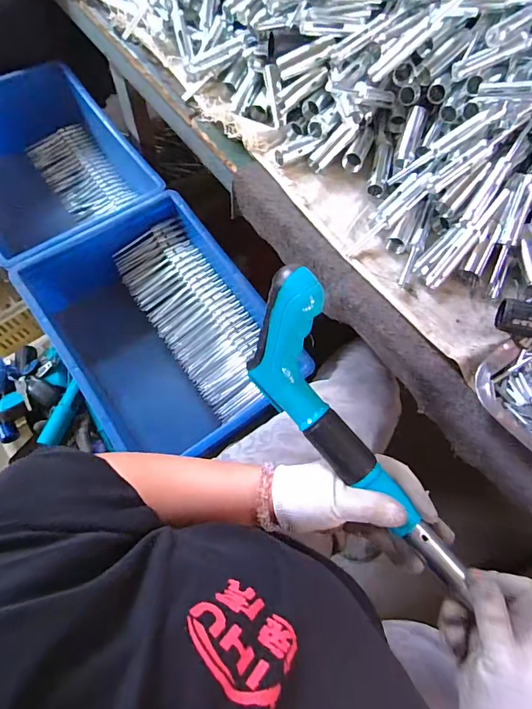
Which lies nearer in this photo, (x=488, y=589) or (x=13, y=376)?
(x=488, y=589)

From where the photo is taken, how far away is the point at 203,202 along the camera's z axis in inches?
41.10

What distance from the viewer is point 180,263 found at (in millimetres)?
704

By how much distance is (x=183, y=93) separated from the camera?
0.556m

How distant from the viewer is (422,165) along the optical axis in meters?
0.499

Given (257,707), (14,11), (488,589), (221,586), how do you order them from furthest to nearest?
(14,11) > (488,589) > (221,586) > (257,707)

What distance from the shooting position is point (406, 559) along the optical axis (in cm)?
35.6

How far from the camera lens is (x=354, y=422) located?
548 mm

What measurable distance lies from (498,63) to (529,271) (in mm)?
228

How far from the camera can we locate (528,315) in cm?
40.7

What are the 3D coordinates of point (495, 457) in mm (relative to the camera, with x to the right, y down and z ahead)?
(231, 104, 414)

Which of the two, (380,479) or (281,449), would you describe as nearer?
(380,479)

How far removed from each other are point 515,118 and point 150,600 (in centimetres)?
55.9

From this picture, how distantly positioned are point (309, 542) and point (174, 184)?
0.858 metres

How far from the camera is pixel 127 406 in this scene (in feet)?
2.298

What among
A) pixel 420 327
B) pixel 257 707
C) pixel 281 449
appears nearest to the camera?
pixel 257 707

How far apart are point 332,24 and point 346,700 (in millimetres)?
666

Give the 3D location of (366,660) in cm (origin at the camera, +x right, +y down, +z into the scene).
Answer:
(7.9, 23.9, 32.1)

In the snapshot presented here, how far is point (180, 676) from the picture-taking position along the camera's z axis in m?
0.179

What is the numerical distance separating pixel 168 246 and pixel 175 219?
0.163ft

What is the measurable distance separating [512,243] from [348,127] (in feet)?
0.769

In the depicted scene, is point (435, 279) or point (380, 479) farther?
point (435, 279)

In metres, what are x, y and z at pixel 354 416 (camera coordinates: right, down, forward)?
(0.118, 0.083, 0.548)
